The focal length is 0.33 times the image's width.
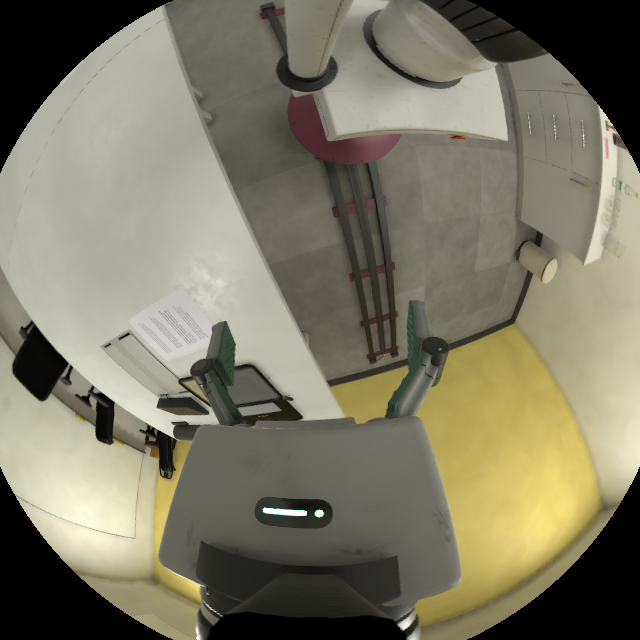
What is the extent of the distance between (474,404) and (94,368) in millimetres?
2786

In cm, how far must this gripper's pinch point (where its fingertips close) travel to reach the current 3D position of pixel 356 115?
31.6

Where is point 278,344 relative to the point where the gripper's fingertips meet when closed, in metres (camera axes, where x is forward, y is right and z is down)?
(0.465, -0.121, 0.070)

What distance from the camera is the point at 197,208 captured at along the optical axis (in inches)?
13.35

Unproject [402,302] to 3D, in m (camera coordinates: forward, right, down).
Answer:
(1.549, 0.636, -0.135)

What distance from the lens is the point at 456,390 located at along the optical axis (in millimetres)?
1637

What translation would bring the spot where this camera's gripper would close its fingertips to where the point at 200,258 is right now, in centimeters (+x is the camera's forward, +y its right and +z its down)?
(25.6, -26.8, -14.2)

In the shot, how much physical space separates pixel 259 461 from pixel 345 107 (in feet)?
1.26

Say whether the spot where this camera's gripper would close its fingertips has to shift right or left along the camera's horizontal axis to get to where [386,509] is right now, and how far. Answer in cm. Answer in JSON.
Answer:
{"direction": "right", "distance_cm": 1.8}

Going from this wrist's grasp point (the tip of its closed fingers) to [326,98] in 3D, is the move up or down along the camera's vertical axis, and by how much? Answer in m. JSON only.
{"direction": "up", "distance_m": 0.324}

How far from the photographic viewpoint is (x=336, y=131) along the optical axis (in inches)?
8.90

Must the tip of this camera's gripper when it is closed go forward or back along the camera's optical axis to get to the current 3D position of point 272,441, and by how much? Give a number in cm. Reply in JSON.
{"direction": "back", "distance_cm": 10.4}

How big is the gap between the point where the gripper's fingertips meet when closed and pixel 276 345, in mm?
490

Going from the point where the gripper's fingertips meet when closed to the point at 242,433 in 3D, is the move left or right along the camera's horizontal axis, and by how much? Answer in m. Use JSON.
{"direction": "left", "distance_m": 0.022}

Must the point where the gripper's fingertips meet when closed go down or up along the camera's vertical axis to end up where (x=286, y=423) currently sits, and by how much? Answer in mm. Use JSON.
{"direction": "down", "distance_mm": 32}

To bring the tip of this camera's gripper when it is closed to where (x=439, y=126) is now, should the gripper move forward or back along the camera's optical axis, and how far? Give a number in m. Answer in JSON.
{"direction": "forward", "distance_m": 0.050}

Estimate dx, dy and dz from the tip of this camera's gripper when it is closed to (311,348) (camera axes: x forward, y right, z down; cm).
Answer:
(163.2, -7.0, 23.9)

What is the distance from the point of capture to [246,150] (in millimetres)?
779

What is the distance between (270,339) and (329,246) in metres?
0.80

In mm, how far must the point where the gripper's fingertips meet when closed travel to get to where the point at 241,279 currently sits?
369
